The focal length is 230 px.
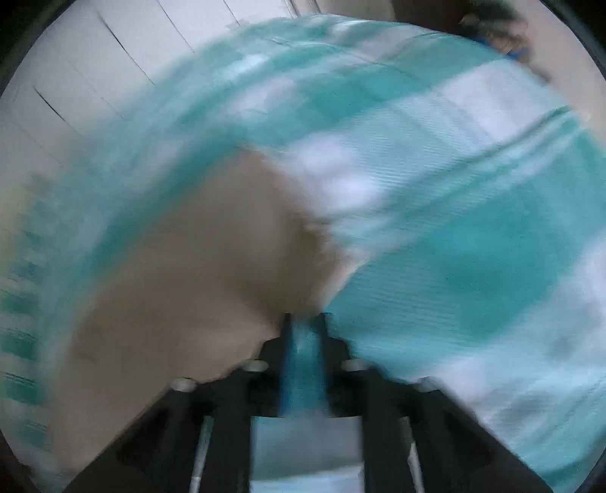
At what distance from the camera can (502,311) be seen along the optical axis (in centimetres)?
10.1

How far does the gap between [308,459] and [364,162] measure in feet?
0.69

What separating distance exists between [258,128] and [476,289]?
25.2cm

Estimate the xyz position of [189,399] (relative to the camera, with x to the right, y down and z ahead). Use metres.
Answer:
(-0.037, 0.044, 0.058)

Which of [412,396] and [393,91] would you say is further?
[393,91]

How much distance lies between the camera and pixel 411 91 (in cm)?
16.1

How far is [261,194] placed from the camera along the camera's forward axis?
0.576 feet

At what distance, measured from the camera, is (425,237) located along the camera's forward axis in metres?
0.13

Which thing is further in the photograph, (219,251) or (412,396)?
(219,251)

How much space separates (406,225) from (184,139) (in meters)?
0.32

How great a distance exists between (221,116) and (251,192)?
7.46 inches

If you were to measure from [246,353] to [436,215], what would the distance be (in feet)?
0.49

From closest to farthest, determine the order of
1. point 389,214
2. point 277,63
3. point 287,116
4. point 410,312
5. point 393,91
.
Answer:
point 410,312 < point 389,214 < point 393,91 < point 287,116 < point 277,63

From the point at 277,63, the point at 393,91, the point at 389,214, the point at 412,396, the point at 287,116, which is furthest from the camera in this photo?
the point at 277,63

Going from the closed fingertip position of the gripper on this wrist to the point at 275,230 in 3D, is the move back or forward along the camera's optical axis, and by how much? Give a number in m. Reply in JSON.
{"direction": "forward", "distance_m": 0.029}

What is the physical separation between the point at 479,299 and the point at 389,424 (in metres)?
0.10

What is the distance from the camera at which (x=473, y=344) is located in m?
0.10

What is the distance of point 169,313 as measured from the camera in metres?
0.16

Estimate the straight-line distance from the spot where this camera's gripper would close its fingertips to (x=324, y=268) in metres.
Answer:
0.04

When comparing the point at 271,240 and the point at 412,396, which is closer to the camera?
the point at 412,396

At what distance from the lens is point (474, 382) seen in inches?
3.72

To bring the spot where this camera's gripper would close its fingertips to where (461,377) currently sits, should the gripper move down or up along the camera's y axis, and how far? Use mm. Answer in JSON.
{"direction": "down", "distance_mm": 29}

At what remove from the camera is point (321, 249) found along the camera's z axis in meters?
0.14

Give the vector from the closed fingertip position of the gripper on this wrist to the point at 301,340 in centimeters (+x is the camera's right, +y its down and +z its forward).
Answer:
(-0.4, 0.9, 0.0)

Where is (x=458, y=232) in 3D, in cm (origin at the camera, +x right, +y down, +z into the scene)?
(9.5, -1.8, 12.5)

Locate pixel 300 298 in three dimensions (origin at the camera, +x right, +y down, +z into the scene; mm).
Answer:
(-4, 22, 137)

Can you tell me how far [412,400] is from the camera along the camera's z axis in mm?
61
